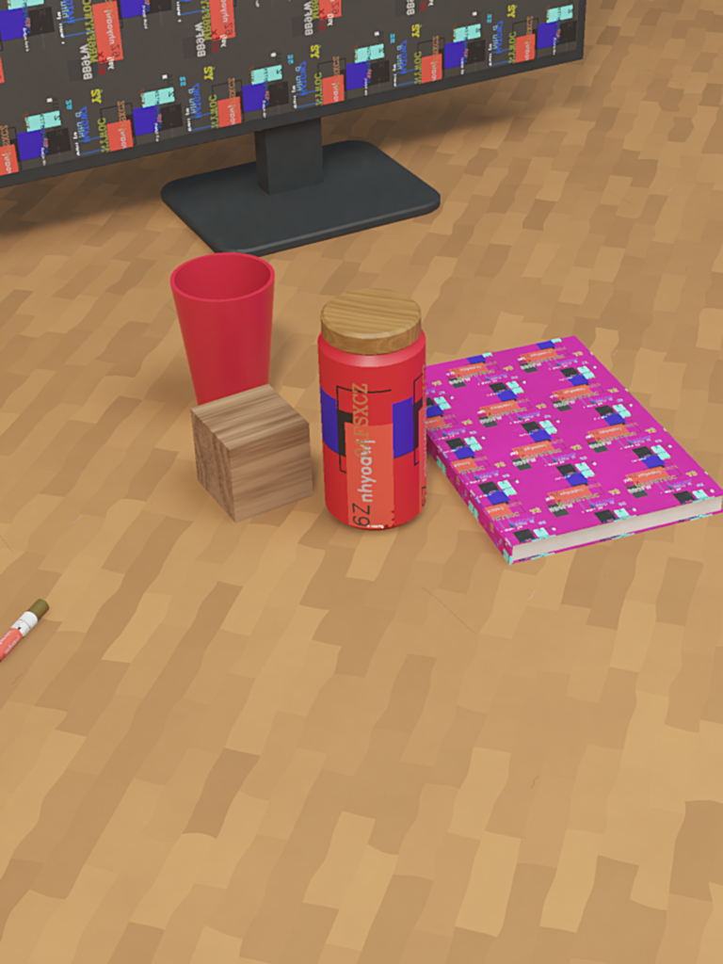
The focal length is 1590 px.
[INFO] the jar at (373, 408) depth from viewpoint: 96.8 cm
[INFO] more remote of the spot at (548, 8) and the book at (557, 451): the spot at (548, 8)
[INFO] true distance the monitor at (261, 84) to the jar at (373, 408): 50.2 cm
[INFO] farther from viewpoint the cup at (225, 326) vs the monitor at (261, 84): the monitor
